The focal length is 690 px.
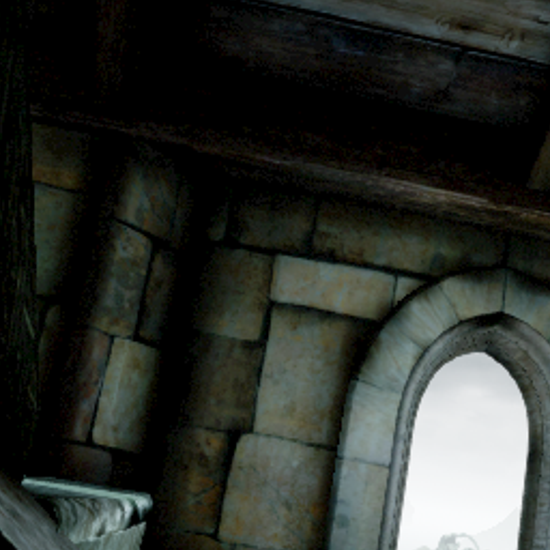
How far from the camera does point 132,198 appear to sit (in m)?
2.98

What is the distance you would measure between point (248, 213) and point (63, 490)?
2.02 meters

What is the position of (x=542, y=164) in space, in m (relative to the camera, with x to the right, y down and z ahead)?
(1.15, -0.46, 3.05)

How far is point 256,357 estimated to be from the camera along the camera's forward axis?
311cm

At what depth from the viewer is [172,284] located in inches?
123

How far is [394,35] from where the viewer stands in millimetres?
2999

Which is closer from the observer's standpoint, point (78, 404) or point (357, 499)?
point (78, 404)

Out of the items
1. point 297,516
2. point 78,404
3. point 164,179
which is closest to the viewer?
point 78,404

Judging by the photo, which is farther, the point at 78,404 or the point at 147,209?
the point at 147,209

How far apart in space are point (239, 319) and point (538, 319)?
142 cm

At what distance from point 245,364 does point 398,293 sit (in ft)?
2.62

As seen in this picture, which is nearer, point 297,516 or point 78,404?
point 78,404

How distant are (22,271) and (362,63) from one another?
2.32m

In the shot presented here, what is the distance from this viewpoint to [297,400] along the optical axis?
10.1 feet

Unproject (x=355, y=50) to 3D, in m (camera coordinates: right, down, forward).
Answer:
(0.33, -0.92, 3.04)

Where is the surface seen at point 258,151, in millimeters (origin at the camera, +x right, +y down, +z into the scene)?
(-73, -508, 3036)

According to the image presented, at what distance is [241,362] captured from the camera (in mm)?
3094

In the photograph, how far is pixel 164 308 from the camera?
306cm

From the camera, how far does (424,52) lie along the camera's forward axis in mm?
3024

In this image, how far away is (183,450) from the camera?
116 inches

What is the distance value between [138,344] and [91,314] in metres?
0.27

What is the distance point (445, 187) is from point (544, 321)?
822 mm

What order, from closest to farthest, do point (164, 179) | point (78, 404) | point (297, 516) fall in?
point (78, 404)
point (297, 516)
point (164, 179)
